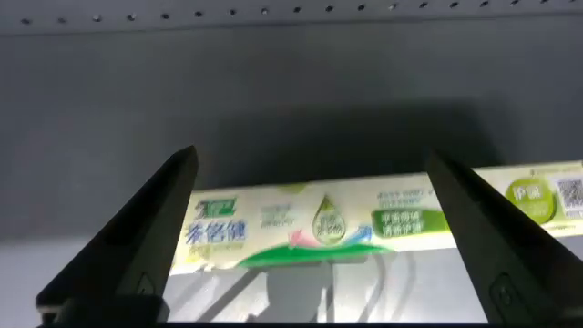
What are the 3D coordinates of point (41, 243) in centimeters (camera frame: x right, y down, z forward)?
(-16.0, 4.8, 19.1)

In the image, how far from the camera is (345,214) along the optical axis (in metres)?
0.149

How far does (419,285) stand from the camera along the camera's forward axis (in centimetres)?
18.8

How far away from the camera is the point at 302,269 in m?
0.189

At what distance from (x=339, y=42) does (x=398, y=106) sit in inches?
2.76

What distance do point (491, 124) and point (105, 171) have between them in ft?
0.926

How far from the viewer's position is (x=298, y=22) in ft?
0.785

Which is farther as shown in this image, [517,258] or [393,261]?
[393,261]

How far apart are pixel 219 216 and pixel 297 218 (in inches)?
1.51

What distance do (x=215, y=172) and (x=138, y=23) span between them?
13.5 cm

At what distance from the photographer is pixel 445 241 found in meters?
0.150

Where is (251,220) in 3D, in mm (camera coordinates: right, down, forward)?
(-19, 25, 147)

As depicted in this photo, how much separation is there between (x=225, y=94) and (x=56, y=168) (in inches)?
5.03

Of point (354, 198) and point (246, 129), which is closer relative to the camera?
point (354, 198)

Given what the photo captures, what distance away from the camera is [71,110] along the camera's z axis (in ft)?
0.716

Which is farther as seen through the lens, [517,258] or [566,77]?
[566,77]

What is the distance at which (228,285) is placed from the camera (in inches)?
7.29

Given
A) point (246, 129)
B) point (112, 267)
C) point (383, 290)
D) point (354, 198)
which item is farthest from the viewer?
point (246, 129)

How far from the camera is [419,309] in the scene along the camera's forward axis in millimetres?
184

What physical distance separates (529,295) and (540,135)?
0.683ft

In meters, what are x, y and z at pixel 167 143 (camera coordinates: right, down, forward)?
(-0.088, -0.019, 0.212)

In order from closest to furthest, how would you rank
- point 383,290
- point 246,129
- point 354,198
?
point 354,198 < point 383,290 < point 246,129

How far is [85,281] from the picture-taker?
67mm
